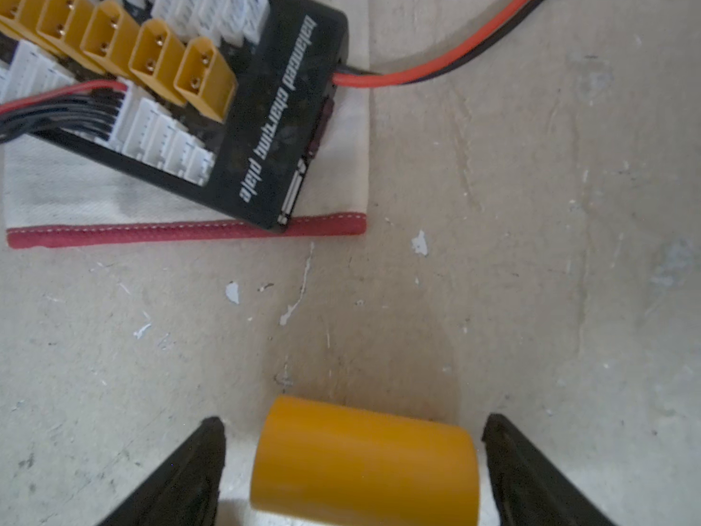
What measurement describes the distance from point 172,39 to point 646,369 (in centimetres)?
17.8

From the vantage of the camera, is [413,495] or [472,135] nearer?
[413,495]

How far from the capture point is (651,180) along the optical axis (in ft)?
0.370

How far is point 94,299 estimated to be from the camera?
4.87 inches

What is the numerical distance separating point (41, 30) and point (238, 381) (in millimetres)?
115

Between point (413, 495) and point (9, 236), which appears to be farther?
point (9, 236)

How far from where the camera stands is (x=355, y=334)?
0.382 feet

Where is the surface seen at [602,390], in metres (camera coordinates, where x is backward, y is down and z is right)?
(-0.110, 0.041, 0.086)

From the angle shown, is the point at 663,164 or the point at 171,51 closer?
the point at 171,51

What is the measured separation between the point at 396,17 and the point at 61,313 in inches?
6.62

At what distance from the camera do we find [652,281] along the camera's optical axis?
0.364ft

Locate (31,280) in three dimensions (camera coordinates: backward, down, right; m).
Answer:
(-0.126, 0.006, -0.125)

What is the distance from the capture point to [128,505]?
0.217 feet

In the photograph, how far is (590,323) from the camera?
111 millimetres

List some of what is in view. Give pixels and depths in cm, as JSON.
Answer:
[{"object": "amber cylinder", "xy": [363, 468], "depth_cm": 9.2}]

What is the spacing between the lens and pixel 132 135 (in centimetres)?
9.8

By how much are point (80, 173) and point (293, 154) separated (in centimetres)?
8.3

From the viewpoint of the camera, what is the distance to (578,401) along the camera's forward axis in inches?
4.34
